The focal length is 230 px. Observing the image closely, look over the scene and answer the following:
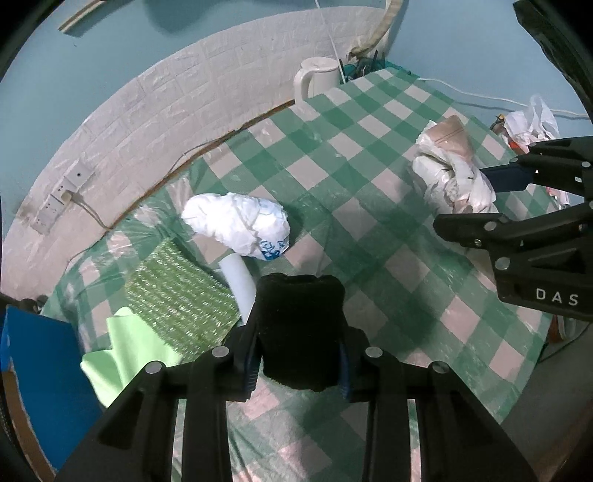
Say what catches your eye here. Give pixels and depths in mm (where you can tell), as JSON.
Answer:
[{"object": "green checked tablecloth", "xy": [363, 192], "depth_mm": 213}, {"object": "green sparkly cloth", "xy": [174, 292], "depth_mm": 170}, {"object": "light green cloth", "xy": [122, 359], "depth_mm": 142}, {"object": "white kettle", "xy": [315, 79], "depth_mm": 541}, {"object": "white roll", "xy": [239, 278], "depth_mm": 172}, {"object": "blue box", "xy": [32, 366]}]

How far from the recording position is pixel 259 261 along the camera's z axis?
0.195m

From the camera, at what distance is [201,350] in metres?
0.155

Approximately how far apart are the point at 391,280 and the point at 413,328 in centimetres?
4.5

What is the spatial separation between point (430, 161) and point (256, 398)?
0.207 m

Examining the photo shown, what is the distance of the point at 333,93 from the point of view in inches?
9.75

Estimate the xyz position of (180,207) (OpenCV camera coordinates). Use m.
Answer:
(-0.118, -0.044, 0.210)

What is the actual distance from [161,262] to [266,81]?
2.458ft

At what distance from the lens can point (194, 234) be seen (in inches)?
8.03

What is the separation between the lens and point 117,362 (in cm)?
14.0

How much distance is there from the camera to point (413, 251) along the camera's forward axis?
0.186m

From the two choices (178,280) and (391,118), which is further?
(391,118)

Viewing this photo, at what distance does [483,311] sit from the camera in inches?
5.83

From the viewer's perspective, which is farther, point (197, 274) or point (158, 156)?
point (158, 156)

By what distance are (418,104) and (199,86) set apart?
61.3cm

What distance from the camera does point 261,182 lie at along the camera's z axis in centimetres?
21.9

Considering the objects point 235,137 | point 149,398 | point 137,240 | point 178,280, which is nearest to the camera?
point 149,398

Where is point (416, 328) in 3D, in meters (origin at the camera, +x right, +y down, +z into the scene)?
(0.098, 0.064, 0.158)
